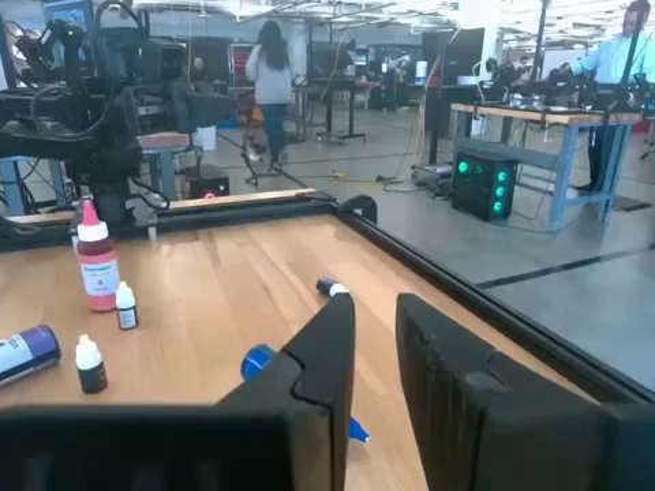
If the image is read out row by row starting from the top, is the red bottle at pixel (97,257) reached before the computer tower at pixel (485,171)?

no

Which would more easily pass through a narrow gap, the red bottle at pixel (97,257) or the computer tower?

the red bottle

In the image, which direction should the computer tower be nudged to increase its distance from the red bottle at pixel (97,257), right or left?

right

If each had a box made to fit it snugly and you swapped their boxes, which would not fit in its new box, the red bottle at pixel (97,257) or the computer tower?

the computer tower

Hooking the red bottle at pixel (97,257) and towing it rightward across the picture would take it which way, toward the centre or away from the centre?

toward the centre

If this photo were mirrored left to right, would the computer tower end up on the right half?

no

